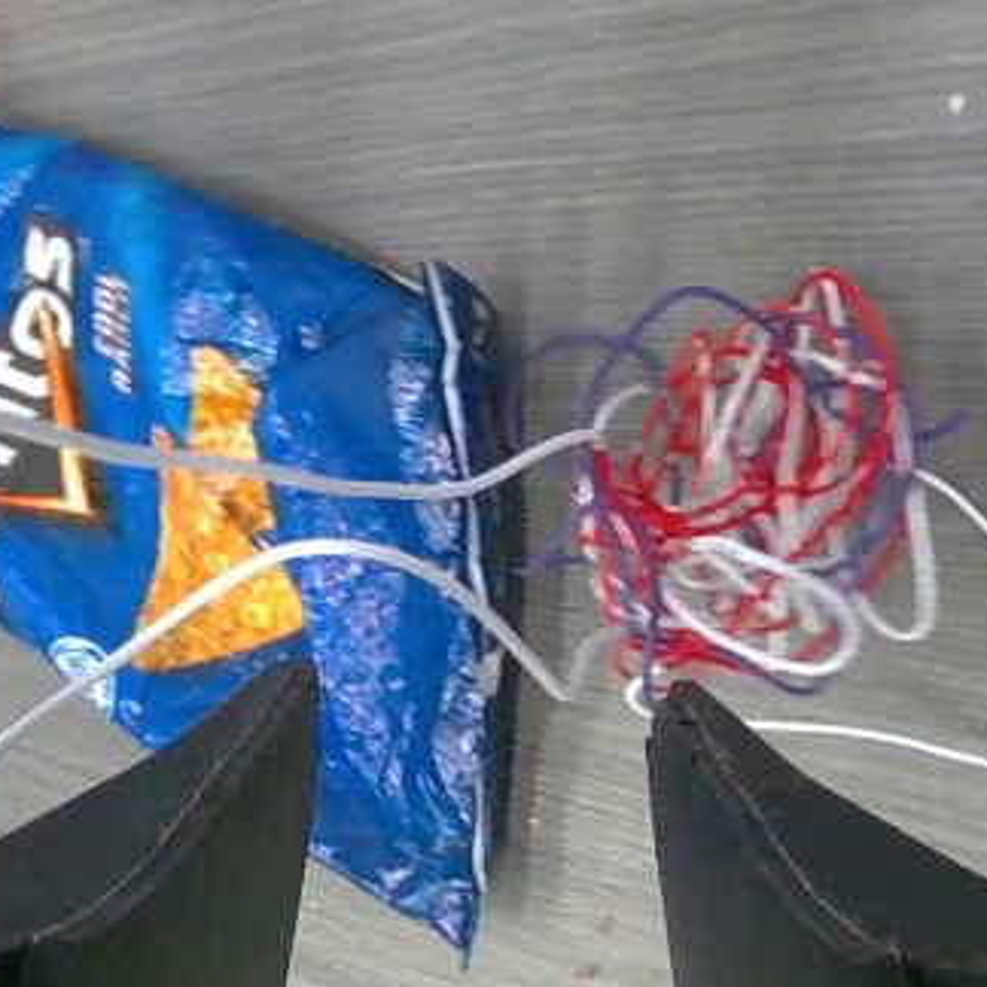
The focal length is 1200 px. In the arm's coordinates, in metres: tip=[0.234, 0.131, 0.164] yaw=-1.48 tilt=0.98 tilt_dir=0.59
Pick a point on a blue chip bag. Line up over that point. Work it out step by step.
Blue chip bag: pixel (53, 281)
Going straight down, the gripper lands at: (861, 605)
Offset right in the image ~ -0.254 m
Offset up in the image ~ 0.089 m
Image right, in the arm's axes = (cos(yaw), sin(yaw)) = (cos(-1.48), sin(-1.48)) = (0.091, -0.996)
Image up, in the arm's axes = (-sin(yaw), cos(yaw)) = (0.996, 0.091)
Move = offset right * image right + offset up * image up = -0.254 * (0.091, -0.996) + 0.089 * (0.996, 0.091) = (0.066, 0.261) m
Goal = tip + move = (0.234, 0.131) + (0.066, 0.261) = (0.300, 0.392) m
Distance to move = sqrt(0.066**2 + 0.261**2) = 0.269 m
Already lined up (within 0.02 m)? 0.269 >= 0.02, so no
